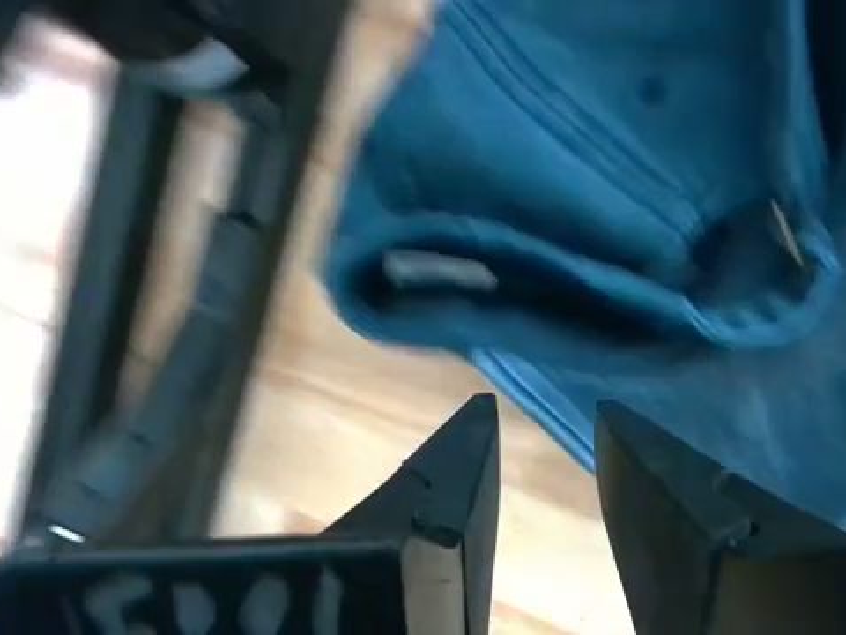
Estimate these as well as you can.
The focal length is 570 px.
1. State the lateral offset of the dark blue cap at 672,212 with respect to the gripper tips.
4.5 centimetres right.
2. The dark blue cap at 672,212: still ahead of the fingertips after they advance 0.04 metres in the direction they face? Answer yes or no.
Yes.
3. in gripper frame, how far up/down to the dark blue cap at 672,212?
2.7 centimetres up.
